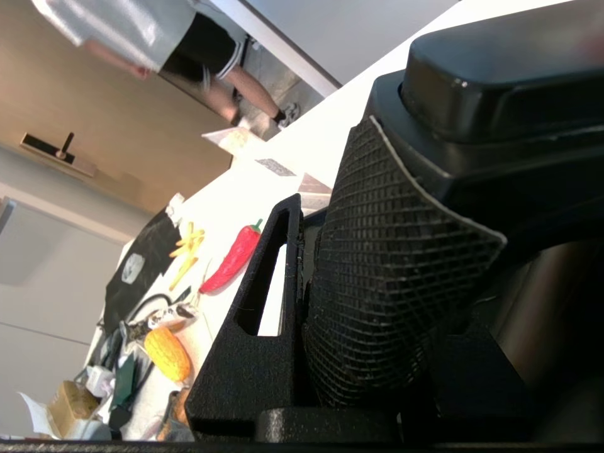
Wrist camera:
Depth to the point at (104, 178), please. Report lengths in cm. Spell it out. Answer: two hundred thirty-one centimetres
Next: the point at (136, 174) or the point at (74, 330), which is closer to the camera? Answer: the point at (74, 330)
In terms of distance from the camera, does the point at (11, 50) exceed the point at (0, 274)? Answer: yes
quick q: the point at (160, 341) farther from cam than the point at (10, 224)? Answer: no
